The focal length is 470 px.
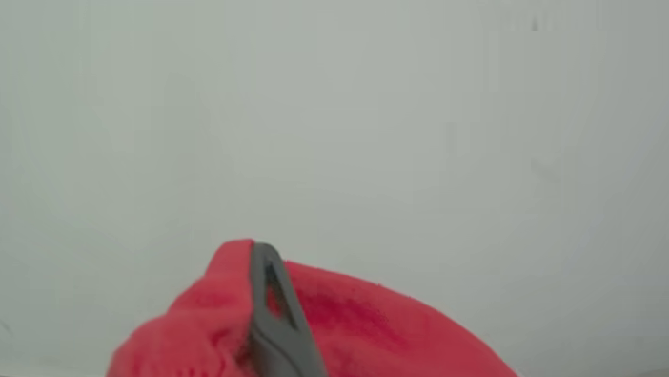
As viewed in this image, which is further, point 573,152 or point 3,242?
point 3,242

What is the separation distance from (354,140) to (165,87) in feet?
0.860

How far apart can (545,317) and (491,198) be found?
0.180 metres

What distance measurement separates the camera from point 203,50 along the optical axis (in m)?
0.590

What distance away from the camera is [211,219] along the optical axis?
2.166 ft

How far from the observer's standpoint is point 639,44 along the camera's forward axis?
0.533 metres

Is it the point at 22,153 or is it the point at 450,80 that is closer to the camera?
the point at 450,80

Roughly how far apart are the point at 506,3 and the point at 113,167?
541 mm

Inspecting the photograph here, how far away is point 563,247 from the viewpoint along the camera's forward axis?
0.607 meters

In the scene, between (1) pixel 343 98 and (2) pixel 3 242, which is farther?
(2) pixel 3 242

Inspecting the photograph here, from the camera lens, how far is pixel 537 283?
62.5 cm

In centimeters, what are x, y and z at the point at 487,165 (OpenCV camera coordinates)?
(17.7, -2.5, 58.9)

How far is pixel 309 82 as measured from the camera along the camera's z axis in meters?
0.586

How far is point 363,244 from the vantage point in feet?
2.101

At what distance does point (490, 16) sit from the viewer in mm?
543

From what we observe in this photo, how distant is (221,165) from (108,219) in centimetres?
21.7

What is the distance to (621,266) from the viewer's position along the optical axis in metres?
0.605

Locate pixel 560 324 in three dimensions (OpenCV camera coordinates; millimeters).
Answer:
(289, 177, 638)

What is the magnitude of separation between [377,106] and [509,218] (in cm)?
21.0

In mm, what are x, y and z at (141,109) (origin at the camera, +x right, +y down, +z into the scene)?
(-267, -111, 624)

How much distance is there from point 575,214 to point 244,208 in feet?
1.342
